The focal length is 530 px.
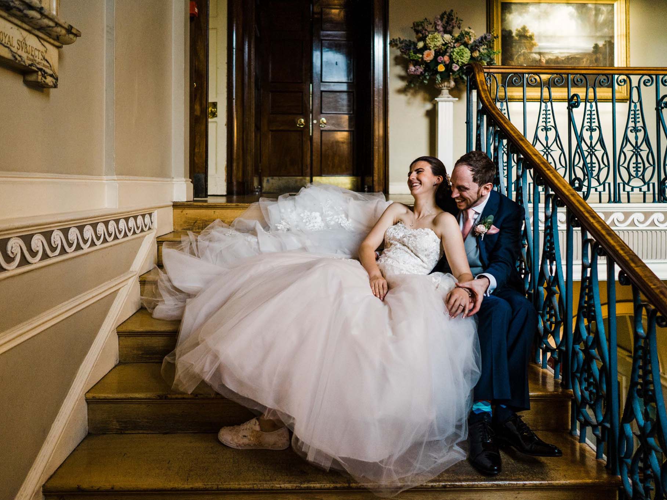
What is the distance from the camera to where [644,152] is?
242 inches

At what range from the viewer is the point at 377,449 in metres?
1.74

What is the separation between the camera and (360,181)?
691 centimetres

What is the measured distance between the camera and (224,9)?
5797mm

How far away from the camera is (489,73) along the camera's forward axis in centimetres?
364

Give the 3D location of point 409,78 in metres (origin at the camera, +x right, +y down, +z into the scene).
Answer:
(0.92, -2.09, 6.39)

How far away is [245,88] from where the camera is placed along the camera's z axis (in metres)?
5.92

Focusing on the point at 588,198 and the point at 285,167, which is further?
the point at 285,167

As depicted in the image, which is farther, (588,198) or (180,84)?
(588,198)

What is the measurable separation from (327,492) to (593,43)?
21.8ft

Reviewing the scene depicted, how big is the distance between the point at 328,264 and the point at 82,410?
1.19 m

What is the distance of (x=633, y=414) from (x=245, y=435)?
57.0 inches

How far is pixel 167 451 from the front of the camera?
2.11 m

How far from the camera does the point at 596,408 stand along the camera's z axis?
2.07m

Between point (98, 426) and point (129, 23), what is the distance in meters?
2.06

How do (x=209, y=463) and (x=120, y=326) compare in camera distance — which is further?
(x=120, y=326)

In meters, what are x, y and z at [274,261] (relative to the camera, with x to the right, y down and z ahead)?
(-0.28, 0.05, 2.47)

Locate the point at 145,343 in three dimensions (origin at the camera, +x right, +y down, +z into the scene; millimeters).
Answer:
(-925, 463, 2604)

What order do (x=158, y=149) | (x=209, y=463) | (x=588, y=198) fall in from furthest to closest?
1. (x=588, y=198)
2. (x=158, y=149)
3. (x=209, y=463)

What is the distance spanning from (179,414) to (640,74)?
4.07 meters

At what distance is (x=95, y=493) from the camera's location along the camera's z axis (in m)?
1.88

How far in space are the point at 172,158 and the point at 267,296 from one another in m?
2.15

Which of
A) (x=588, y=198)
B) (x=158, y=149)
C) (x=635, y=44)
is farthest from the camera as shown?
(x=635, y=44)
